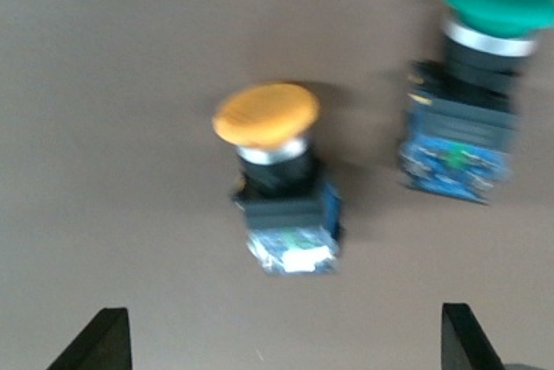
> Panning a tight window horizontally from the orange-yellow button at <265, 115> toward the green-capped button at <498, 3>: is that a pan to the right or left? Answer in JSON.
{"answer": "right"}
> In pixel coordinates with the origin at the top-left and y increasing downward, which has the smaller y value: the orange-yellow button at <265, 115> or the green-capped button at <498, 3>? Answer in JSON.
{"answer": "the green-capped button"}
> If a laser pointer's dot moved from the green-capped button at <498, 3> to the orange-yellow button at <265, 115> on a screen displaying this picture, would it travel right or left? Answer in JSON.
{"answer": "left"}
